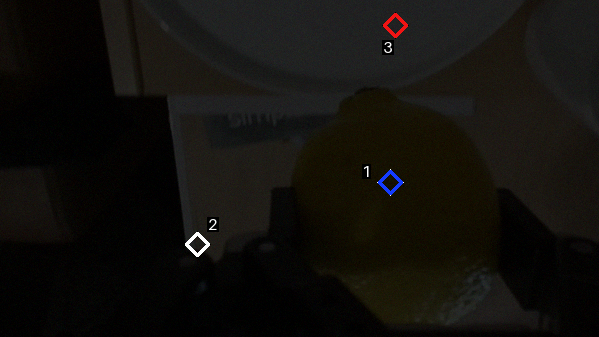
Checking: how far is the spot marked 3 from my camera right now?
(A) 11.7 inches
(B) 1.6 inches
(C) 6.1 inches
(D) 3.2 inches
A
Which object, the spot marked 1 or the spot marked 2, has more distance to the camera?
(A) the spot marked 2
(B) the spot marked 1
A
